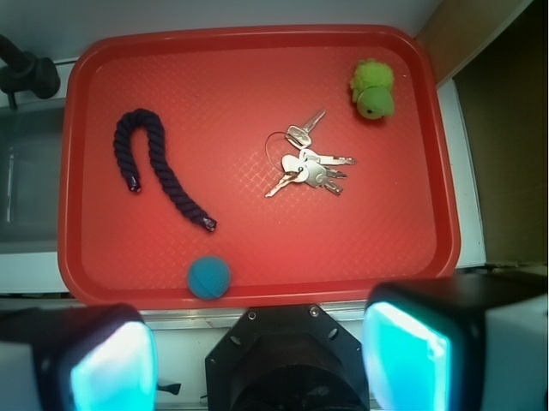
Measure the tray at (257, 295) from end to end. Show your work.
Physical size ≈ 43.7 cm
Edges: (61, 176), (447, 157)
Apparent size = √((447 − 61)² + (176 − 157)²) = 386 px
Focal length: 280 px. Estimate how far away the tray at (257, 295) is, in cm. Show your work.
Depth = focal length × physical size / apparent size = 280 × 43.7 / 386 = 31.7 cm
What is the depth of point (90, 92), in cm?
33.4
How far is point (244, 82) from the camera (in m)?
0.334
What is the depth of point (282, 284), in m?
0.304
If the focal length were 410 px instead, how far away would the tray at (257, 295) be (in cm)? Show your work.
Depth = focal length × physical size / apparent size = 410 × 43.7 / 386 = 46.4 cm
